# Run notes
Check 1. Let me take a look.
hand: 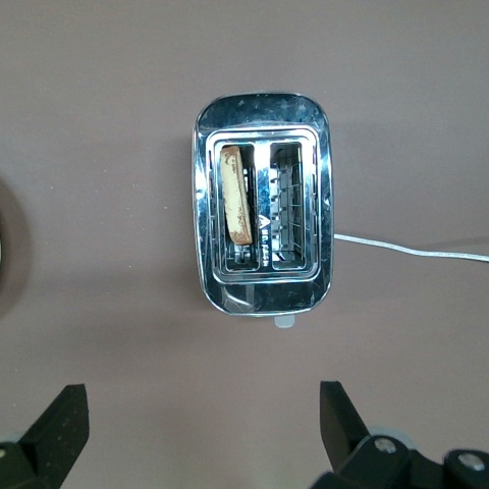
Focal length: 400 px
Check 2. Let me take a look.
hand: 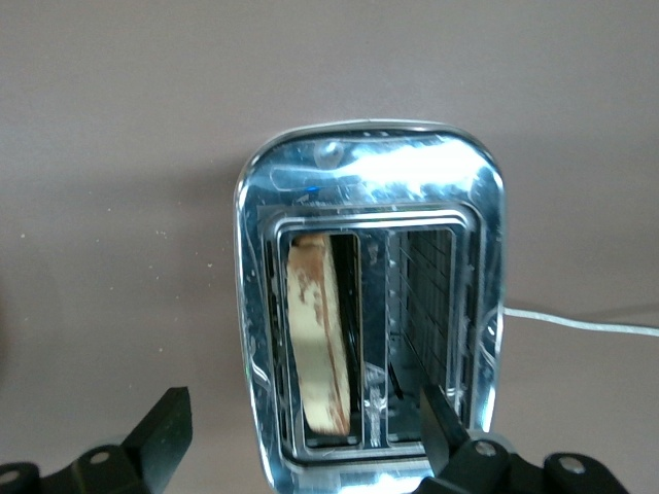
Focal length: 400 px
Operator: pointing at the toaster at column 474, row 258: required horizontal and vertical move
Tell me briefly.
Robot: Adjust 3.6 in right and 1.9 in up.
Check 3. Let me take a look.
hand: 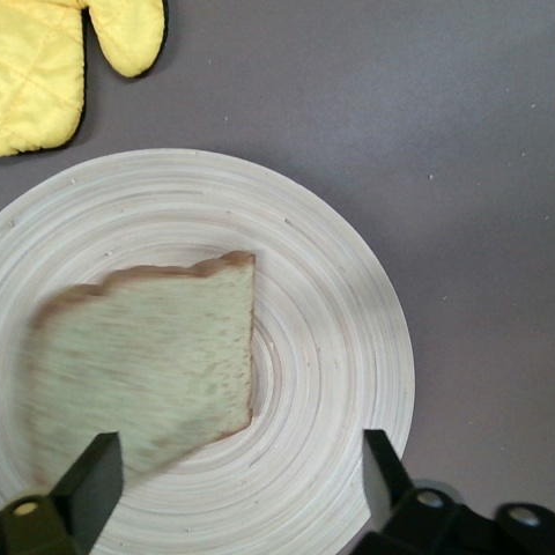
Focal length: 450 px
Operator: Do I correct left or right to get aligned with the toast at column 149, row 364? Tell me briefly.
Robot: The answer is left.
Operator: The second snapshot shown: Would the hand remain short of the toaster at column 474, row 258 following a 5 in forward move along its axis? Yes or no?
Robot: No
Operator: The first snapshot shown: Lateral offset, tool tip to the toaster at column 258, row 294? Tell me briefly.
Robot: Close to 1.8 in right.
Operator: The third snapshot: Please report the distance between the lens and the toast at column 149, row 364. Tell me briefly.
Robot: I'd estimate 10.6 in.
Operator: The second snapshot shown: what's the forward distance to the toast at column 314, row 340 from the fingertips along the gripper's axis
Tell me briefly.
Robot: 2.3 in ahead.
